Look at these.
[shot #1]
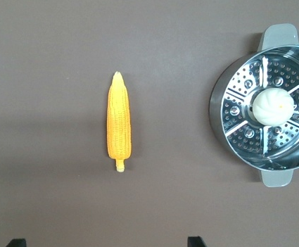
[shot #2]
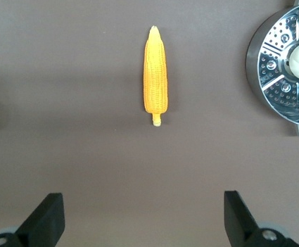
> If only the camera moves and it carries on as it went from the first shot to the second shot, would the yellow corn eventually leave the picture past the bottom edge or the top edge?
the top edge
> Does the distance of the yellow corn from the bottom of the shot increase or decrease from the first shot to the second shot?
increase
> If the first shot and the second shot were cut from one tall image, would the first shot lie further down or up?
up
